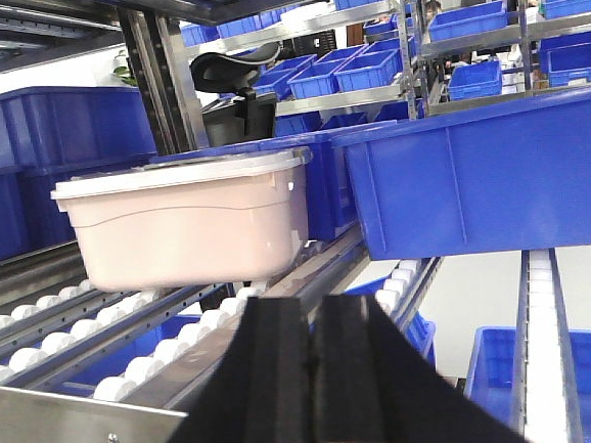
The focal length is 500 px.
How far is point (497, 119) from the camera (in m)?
0.574
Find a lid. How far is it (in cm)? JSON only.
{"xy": [197, 170], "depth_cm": 55.6}
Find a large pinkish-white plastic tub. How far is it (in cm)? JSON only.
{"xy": [209, 219], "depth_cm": 59.8}
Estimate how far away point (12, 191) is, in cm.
109.1
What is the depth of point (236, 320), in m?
0.505
